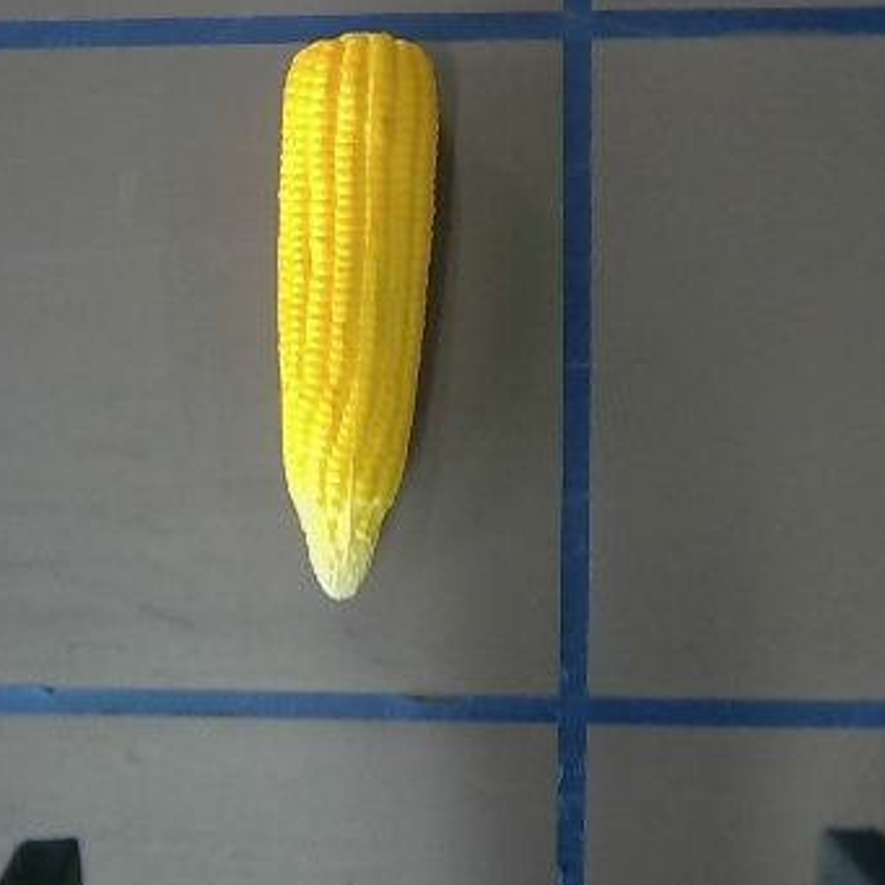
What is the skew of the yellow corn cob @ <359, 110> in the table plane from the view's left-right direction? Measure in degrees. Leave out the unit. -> 90
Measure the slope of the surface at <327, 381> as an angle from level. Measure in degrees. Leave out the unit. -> 10
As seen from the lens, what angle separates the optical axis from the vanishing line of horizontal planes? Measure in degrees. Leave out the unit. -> 86
